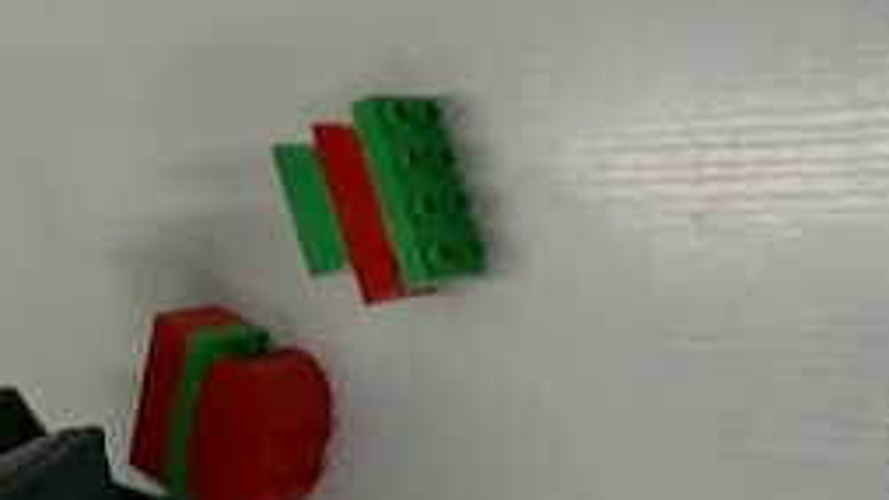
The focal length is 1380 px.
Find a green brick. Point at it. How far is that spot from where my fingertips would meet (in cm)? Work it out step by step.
Where the fingertips would meet: pixel (498, 464), depth ≈ 14.9 cm
Green brick: pixel (400, 131), depth ≈ 44.5 cm
Forward = object depth - fingertip depth = 44.5 - 14.9 = 29.6 cm
Right of the fingertips ≈ -4.3 cm
Down from the fingertips ≈ -7.0 cm
Distance = sqrt(forward^2 + right^2 + down^2) = sqrt(29.6^2 + (-4.3)^2 + (-7.0)^2) = 30.7 cm
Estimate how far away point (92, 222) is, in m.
0.57
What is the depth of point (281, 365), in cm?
49.7
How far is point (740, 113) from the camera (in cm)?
40.4
